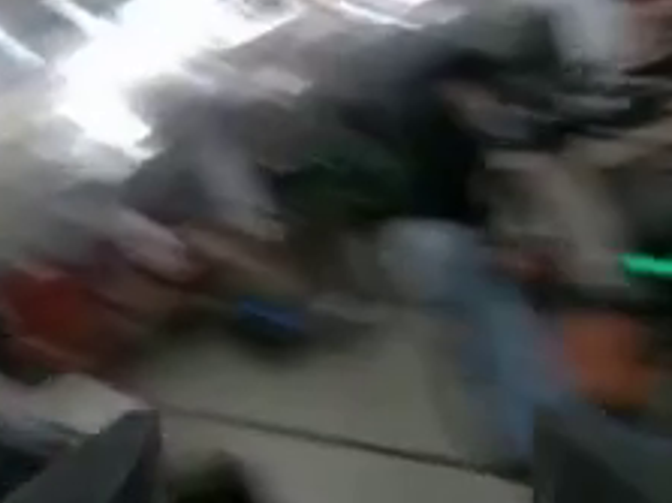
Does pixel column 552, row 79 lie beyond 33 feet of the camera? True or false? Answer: false
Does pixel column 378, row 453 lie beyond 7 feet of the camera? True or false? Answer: true
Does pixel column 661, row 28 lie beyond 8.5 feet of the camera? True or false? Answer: true
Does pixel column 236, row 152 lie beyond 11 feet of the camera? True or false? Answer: true
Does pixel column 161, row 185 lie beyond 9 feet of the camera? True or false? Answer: true
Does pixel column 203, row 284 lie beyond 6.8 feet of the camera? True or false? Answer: true
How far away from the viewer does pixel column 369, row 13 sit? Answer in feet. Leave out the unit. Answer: 15.4
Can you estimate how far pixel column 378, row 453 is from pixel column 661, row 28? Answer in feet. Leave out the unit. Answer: 7.3
